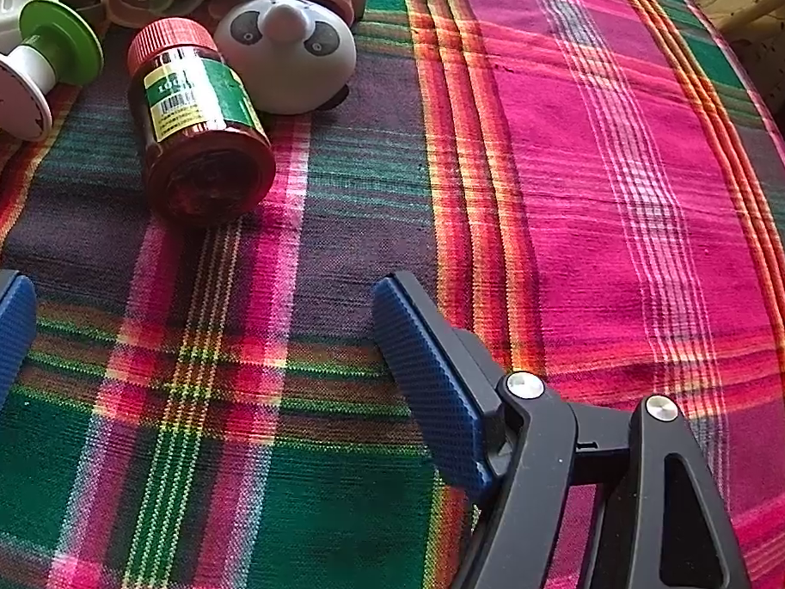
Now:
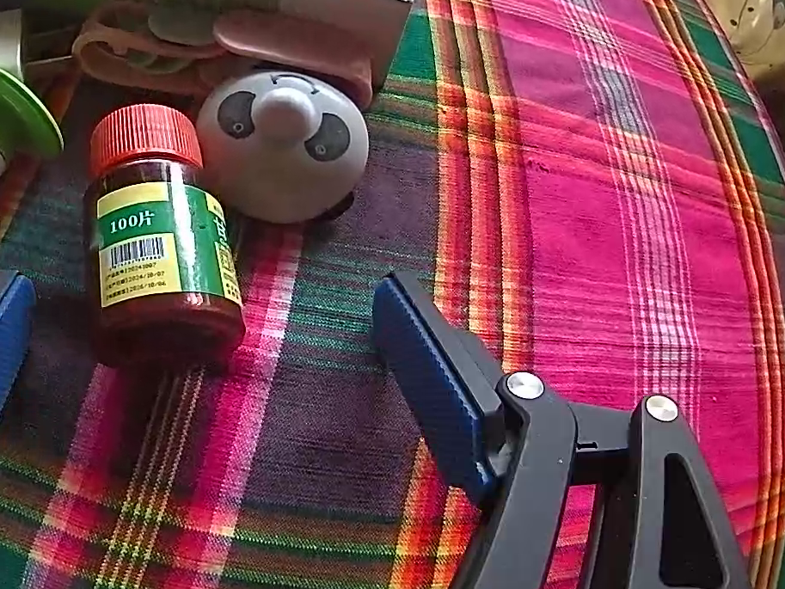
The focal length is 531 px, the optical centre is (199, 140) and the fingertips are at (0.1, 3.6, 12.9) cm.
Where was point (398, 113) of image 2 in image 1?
[377, 34]
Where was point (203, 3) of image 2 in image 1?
out of view
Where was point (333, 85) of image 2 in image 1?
[321, 5]
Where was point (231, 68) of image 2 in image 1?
[237, 0]
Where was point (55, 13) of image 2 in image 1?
out of view
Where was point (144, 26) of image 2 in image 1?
out of view
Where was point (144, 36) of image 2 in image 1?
out of view
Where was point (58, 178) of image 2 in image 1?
[98, 98]
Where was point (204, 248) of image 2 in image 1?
[231, 99]
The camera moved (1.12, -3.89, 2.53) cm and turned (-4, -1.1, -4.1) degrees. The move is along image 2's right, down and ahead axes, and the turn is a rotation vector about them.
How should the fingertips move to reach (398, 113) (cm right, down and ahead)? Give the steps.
Same point in image 1: (377, 34)
Lens distortion: small
Corrected for the turn = (377, 34) rotated by (4, 1.1, 4.1) degrees = (400, 8)
Disparity in y = 8 − 113 = -105 px
Pixels from centre = 8 − 140 = -132 px
Depth = (focal length × move down − pixels from centre × move ahead) ÷ disparity = (531 × (-3.89) − (-132) × 2.53) ÷ (-105) = (-2065.59 − (-333.96)) ÷ (-105) = -1731.63 ÷ (-105) = 16.5 cm
Right of the camera ≈ 6.6 cm
Down from the camera ≈ -0.9 cm
From the fingertips = (right, down, depth) − fingertips = (6.6, -0.9, 16.5) − (0.1, 3.6, 12.9) = (6.5, -4.5, 3.6) cm
Between the fingers? no
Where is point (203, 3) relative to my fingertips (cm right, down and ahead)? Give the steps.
Same point in image 1: out of view, so can't triangulate
Depth by eye ≈ 15.5 cm
Right of the camera = (x − centre x) × depth ÷ focal length = (203 − 199) × 15.5 ÷ 531 = 0.1 cm
Down from the camera = (y − centre y) × depth ÷ focal length = (3 − 140) × 15.5 ÷ 531 = -4.0 cm
From the fingertips = (right, down, depth) − fingertips = (0.1, -4.0, 15.5) − (0.1, 3.6, 12.9) = (0.0, -7.6, 2.6) cm
Between the fingers? no
